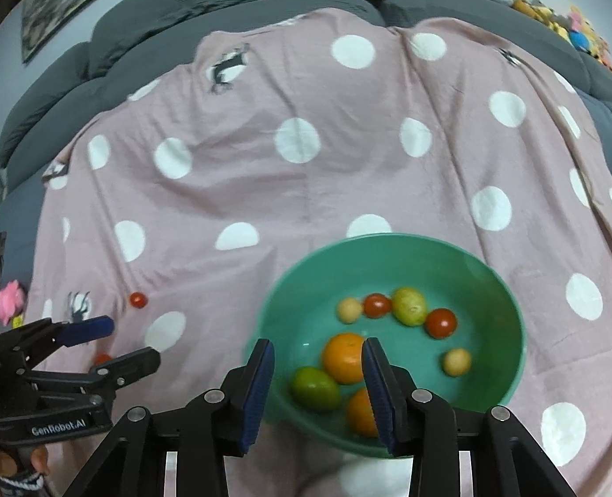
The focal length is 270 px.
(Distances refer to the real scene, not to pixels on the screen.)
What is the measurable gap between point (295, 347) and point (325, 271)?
8.0 centimetres

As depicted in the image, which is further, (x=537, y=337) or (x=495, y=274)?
(x=537, y=337)

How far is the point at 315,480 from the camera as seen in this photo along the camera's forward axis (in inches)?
5.73

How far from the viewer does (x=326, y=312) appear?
28.0 centimetres

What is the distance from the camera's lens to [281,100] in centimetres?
36.4

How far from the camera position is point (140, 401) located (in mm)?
228

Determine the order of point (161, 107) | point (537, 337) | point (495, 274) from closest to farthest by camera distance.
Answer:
point (495, 274)
point (537, 337)
point (161, 107)

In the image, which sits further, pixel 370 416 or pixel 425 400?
pixel 370 416

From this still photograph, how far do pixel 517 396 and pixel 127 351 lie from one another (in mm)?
475

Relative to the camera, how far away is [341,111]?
0.376 m

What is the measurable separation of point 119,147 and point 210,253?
0.279 m

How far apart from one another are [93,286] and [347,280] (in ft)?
1.317

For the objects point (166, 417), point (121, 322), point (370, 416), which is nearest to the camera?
point (166, 417)

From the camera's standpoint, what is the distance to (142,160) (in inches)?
15.49

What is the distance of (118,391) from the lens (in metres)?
0.240

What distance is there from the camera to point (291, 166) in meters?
0.406

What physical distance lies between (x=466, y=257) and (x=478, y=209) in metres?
0.181

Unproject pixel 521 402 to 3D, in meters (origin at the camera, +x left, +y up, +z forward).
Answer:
(-0.212, -0.145, 0.169)

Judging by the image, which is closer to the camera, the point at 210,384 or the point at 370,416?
the point at 370,416

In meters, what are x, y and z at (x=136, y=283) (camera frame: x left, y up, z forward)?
(0.283, -0.052, 0.385)

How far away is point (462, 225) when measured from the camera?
0.358m

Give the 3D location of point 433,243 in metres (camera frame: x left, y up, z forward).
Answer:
(-0.124, 0.006, 0.243)

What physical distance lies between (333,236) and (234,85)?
0.293m
